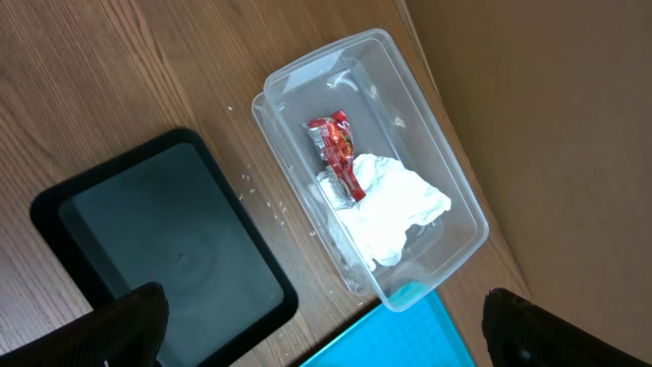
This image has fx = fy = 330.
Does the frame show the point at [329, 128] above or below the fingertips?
above
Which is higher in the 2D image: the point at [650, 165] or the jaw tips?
the point at [650, 165]
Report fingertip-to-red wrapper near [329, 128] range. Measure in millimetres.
389
